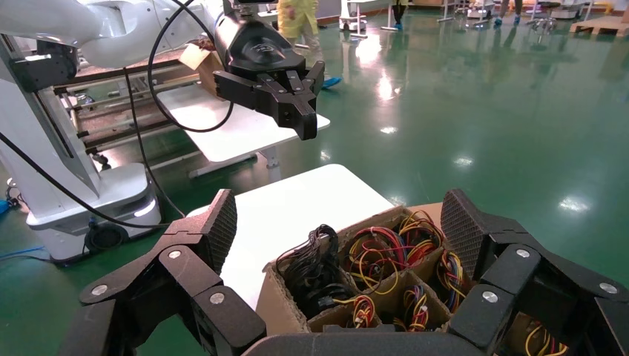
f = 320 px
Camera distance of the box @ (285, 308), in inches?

15.7

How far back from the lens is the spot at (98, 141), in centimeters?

190.4

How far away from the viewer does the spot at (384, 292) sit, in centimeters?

42.7

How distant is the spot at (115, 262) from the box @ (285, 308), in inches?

63.0

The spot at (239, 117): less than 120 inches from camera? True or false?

true

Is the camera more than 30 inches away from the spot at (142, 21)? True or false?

false

